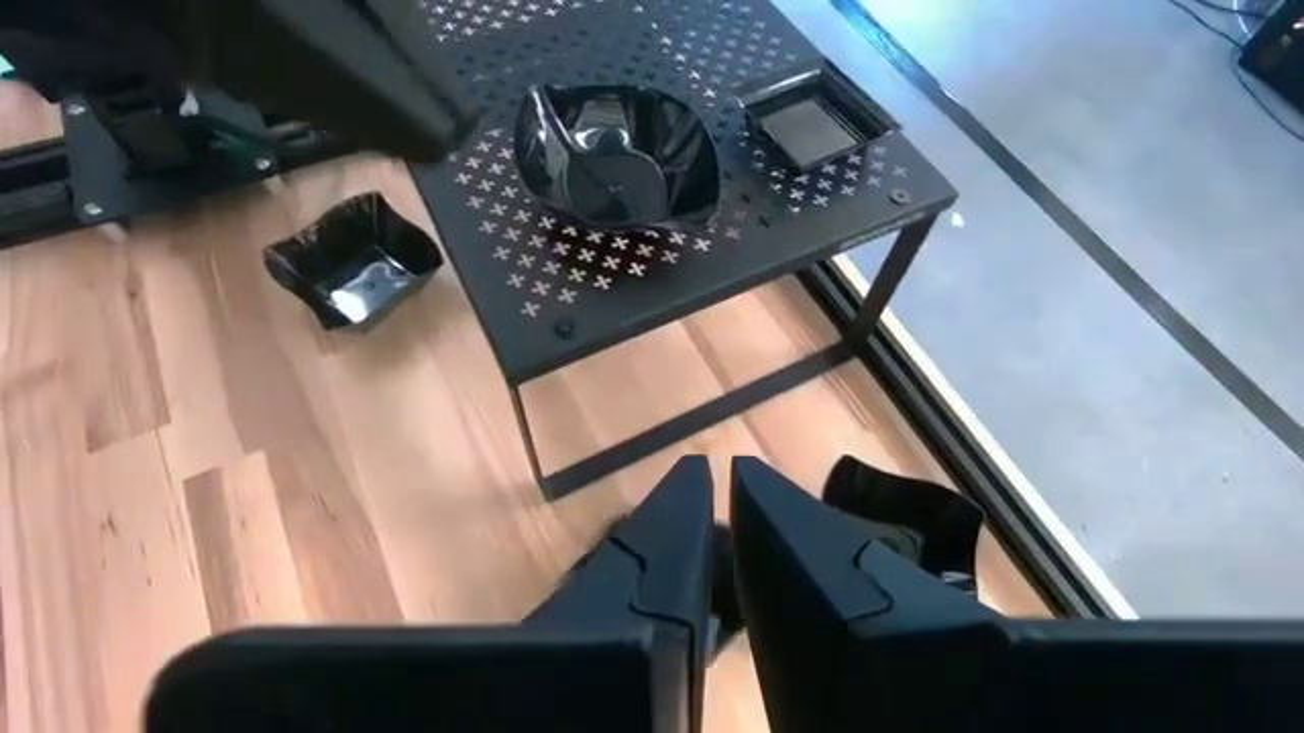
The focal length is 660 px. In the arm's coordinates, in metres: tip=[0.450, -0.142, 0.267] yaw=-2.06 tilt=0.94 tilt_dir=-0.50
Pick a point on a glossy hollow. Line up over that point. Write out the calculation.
Glossy hollow: at (618, 163)
Where the gripper would land: (673, 696)
Gap right in the picture ≈ -0.029 m
Gap up in the picture ≈ 0.180 m
Picture right, in the arm's axes = (cos(yaw), sin(yaw)) = (cos(-2.06), sin(-2.06)) = (-0.470, -0.883)
Picture up, in the arm's axes = (-sin(yaw), cos(yaw)) = (0.883, -0.470)
Move = gap right * picture right + gap up * picture up = -0.029 * (-0.470, -0.883) + 0.180 * (0.883, -0.470) = (0.173, -0.059) m
Target = tip + move = (0.450, -0.142) + (0.173, -0.059) = (0.623, -0.201) m
Length of the move = sqrt(0.173^2 + (-0.059)^2) = 0.183 m
Already lined up (within 0.02 m)? 0.183 >= 0.02, so no
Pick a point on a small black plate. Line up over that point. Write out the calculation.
Small black plate: at (807, 104)
Where the gripper would land: (673, 696)
Gap right in the picture ≈ 0.062 m
Gap up in the picture ≈ 0.246 m
Picture right, in the arm's axes = (cos(yaw), sin(yaw)) = (cos(-2.06), sin(-2.06)) = (-0.470, -0.883)
Picture up, in the arm's axes = (-sin(yaw), cos(yaw)) = (0.883, -0.470)
Move = gap right * picture right + gap up * picture up = 0.062 * (-0.470, -0.883) + 0.246 * (0.883, -0.470) = (0.188, -0.170) m
Target = tip + move = (0.450, -0.142) + (0.188, -0.170) = (0.638, -0.312) m
Length of the move = sqrt(0.188^2 + (-0.170)^2) = 0.253 m
Already lined up (within 0.02 m)? 0.253 >= 0.02, so no
